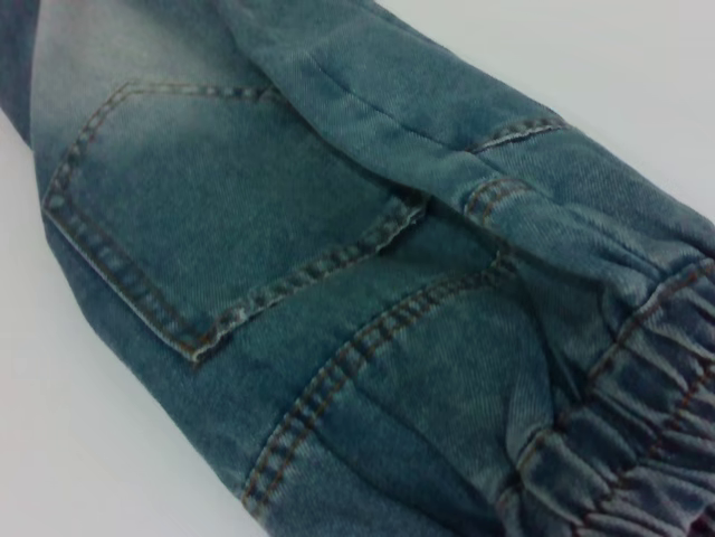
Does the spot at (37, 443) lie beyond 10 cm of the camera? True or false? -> true
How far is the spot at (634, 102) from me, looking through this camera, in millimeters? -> Its depth is about 302 mm.
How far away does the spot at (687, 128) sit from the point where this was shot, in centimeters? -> 29.1 cm from the camera.
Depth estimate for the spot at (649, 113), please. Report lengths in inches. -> 11.7 in, roughly.
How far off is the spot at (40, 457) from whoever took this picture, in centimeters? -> 25.7 cm.
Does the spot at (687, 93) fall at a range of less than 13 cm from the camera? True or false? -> false
